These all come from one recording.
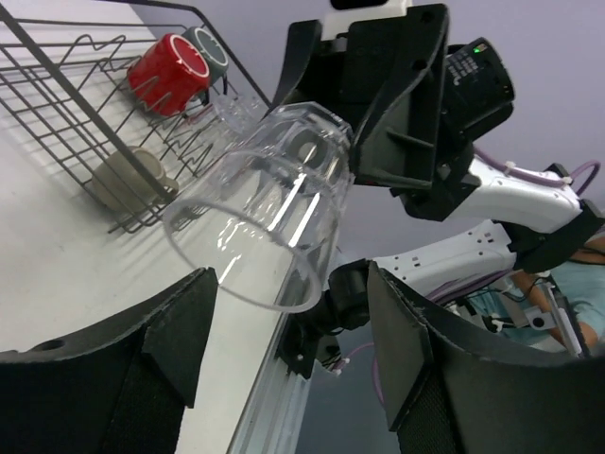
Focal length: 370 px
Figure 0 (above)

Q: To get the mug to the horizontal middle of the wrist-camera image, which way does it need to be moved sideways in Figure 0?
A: right
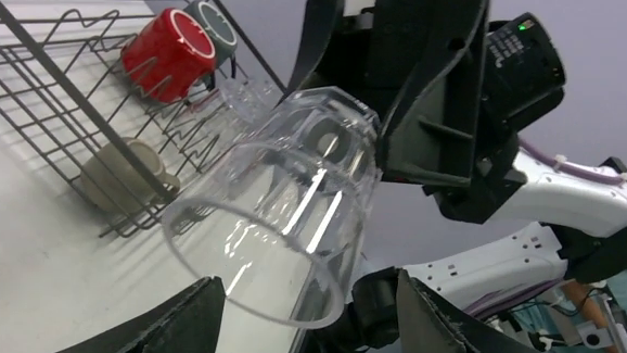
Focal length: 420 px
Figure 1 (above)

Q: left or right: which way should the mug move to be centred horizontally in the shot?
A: right
